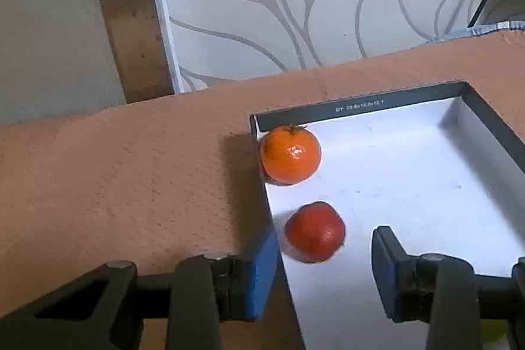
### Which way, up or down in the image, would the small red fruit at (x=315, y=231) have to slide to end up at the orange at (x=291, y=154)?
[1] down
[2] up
2

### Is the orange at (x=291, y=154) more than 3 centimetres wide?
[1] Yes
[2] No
1

